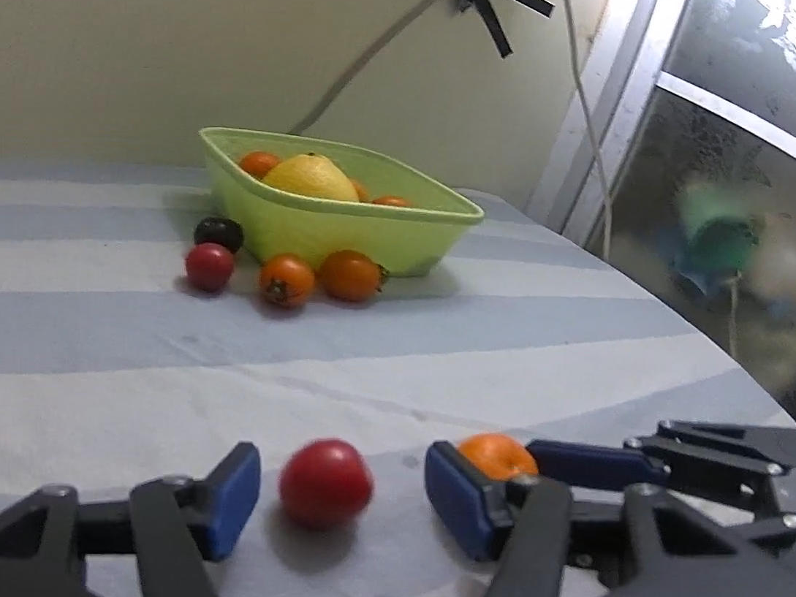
Q1. Give your best guess for how wide the red tomato near (324, 487) is.
A1. 30 mm

Q2. How far away from the viewer does the light green basket sit?
A. 148 mm
B. 226 mm
C. 531 mm
D. 347 mm
A2. D.

